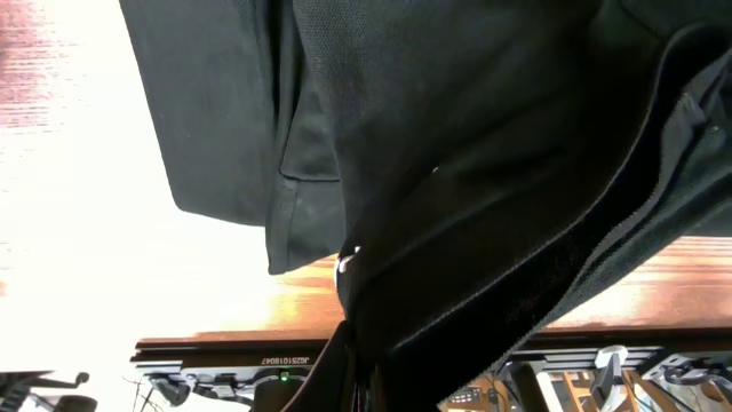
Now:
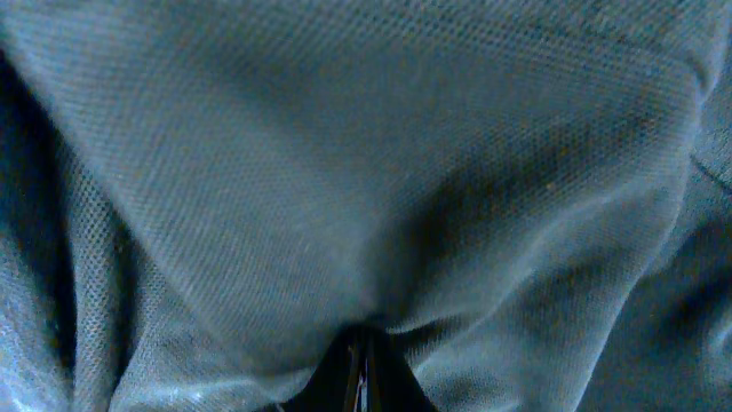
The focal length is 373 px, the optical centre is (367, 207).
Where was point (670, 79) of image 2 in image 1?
out of view
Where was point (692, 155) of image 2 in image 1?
out of view
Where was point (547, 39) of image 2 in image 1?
out of view
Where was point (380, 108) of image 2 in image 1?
out of view
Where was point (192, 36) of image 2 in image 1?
out of view
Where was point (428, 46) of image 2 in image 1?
out of view
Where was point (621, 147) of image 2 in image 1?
out of view
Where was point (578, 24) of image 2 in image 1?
out of view
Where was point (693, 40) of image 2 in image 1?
out of view
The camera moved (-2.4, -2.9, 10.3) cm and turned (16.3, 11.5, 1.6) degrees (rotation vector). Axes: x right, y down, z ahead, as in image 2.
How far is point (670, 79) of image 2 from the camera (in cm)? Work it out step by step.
Match in image 1: out of view, so can't triangulate
Depth by eye ≈ 7.8 cm
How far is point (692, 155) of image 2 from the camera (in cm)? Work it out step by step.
Match in image 1: out of view, so can't triangulate
Depth by eye ≈ 9.3 cm
